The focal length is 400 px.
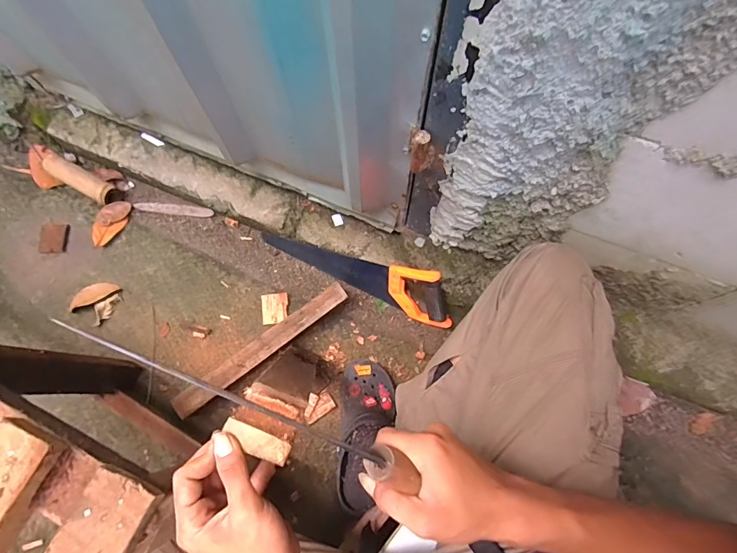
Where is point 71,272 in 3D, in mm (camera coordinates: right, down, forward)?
(-642, -10, 876)

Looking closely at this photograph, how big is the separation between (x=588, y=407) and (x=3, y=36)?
1127 millimetres

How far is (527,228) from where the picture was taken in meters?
0.624

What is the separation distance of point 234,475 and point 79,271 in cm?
78.0

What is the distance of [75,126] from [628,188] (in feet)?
3.568

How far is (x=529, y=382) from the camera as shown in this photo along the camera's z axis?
49.4cm

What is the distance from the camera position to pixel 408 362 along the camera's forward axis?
80.3cm

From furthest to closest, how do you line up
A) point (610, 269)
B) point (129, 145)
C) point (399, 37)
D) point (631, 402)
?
point (129, 145), point (631, 402), point (610, 269), point (399, 37)

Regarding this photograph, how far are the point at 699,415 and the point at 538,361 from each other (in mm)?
506

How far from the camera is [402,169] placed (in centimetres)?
60.8

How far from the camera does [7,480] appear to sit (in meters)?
0.344

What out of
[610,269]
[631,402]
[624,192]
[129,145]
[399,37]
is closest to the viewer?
[399,37]

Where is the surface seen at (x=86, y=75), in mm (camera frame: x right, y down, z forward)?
(-486, -347, 697)

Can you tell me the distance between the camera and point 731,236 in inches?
19.28

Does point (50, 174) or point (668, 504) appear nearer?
point (668, 504)

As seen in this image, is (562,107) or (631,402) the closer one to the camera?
(562,107)

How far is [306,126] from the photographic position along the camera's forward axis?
604mm

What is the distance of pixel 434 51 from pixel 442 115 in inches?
3.37

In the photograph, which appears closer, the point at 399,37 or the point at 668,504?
the point at 399,37

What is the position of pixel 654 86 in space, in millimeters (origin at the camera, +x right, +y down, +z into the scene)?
(248, -165, 352)

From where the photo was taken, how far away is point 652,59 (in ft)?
1.087

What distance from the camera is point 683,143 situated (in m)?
0.394

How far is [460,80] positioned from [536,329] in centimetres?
31.1
